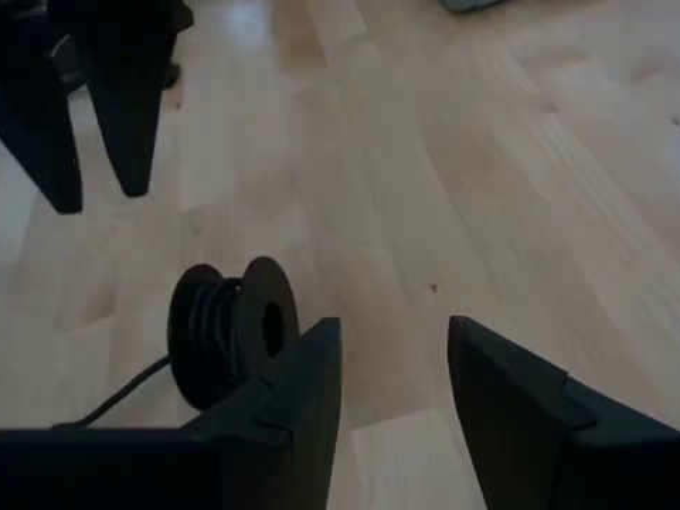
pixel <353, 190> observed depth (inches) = 11.6
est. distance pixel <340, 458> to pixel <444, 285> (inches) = 3.9
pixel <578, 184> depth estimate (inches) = 10.0
